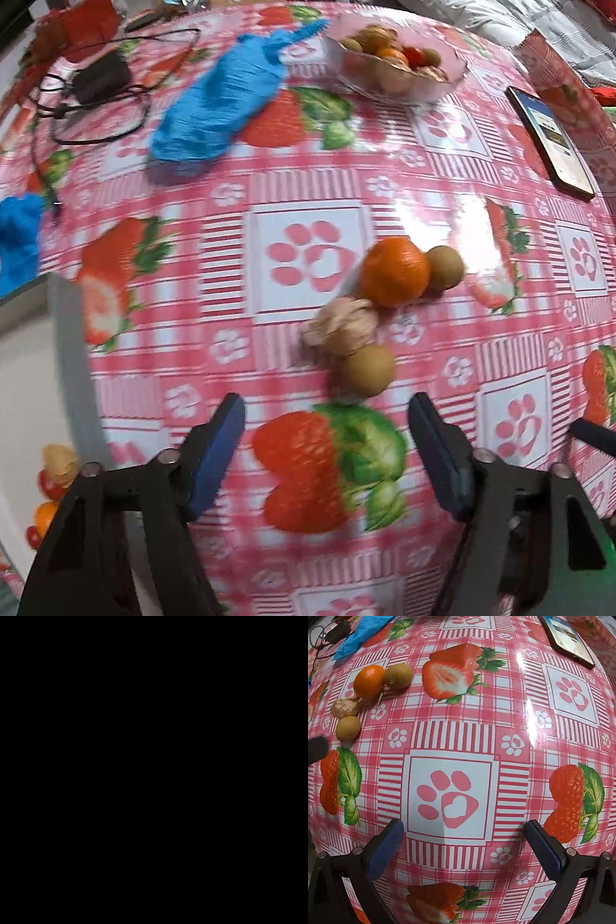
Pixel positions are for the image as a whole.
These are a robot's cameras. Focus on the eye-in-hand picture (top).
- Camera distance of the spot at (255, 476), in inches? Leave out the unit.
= 5.4
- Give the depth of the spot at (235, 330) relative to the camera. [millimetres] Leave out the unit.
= 155
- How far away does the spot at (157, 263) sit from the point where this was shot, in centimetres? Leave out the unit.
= 16.1
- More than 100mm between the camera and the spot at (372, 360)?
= Yes.
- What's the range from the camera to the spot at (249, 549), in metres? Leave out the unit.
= 0.127
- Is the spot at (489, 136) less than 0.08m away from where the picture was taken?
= No.
